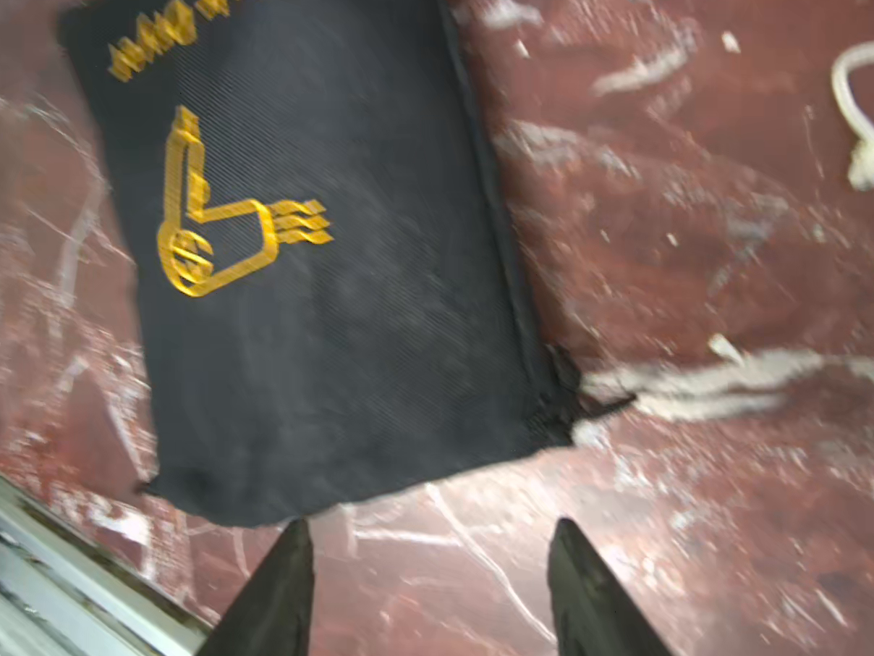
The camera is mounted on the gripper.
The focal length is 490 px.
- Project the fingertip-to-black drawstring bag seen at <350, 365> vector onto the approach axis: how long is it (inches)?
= 3.2
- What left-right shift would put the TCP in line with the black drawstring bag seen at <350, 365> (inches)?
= left by 1.1
